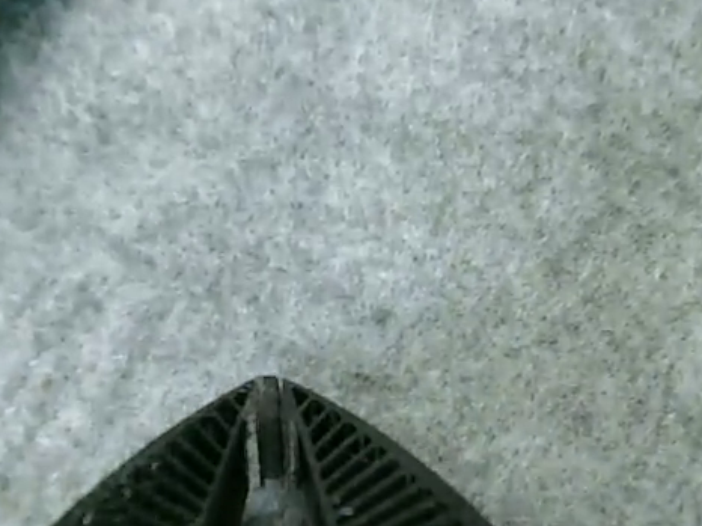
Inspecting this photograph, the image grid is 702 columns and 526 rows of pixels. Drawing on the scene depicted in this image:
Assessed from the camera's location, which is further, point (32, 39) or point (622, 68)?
point (622, 68)

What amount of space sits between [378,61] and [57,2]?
0.061 metres

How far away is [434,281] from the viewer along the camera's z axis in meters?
0.140

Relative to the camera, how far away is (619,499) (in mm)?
148

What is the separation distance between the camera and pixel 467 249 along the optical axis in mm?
141

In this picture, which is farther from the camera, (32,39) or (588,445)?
(588,445)

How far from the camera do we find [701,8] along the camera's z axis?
15.0 cm

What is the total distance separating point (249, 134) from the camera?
133 millimetres

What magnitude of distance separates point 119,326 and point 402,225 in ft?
0.194

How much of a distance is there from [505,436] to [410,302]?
34 mm

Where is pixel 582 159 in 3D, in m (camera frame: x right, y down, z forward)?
(0.047, -0.021, 0.146)

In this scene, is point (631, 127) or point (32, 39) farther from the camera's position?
point (631, 127)

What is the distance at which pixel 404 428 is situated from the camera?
0.139m

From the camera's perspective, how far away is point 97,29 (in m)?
0.127

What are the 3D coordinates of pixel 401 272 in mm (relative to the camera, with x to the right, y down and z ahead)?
(10, 2, 139)

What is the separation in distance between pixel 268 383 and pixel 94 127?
0.059 metres

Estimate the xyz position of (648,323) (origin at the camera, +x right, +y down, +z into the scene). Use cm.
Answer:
(6.3, 1.3, 14.9)

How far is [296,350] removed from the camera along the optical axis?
135 mm

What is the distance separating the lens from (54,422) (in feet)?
0.418

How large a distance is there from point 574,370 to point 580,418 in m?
0.010

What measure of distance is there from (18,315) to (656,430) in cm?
13.2
